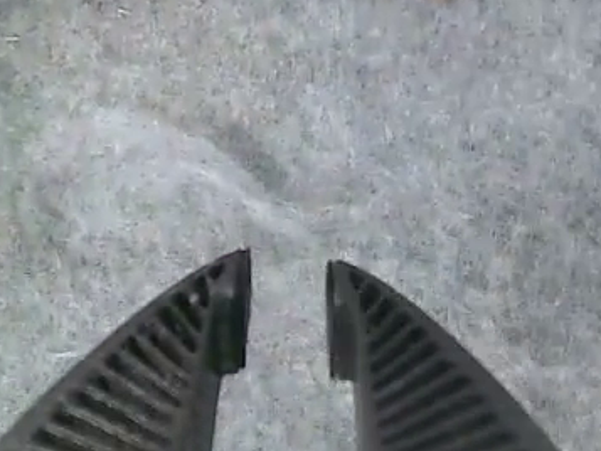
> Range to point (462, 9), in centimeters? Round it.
Roughly 23 centimeters.
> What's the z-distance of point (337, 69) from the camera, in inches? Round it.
Roughly 9 inches.
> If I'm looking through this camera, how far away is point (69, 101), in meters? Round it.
Roughly 0.24 meters.
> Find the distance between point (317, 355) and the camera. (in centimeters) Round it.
Roughly 23 centimeters.
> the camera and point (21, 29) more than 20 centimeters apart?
Yes.
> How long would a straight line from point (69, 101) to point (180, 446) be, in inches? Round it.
Roughly 7 inches.
